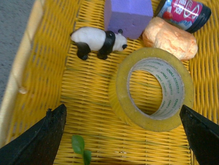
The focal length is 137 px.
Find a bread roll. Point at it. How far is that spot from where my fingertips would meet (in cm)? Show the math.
Where the fingertips would meet: pixel (123, 109), depth ≈ 10.2 cm
Bread roll: pixel (171, 40), depth ≈ 19.7 cm
Forward = object depth − fingertip depth = 19.7 − 10.2 = 9.5 cm
Right of the fingertips ≈ 8.0 cm
Down from the fingertips ≈ -8.3 cm
Straight-line distance = √(forward² + right² + down²) = √(9.5² + 8.0² + (-8.3)²) = 14.9 cm
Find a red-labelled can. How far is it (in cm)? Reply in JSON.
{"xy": [185, 11], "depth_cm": 22.3}
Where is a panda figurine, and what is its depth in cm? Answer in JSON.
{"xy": [98, 41], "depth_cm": 18.1}
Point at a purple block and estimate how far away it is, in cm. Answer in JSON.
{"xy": [128, 15], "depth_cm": 17.9}
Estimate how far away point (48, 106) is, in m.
0.169
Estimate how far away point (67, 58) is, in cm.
20.8
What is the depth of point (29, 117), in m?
0.140
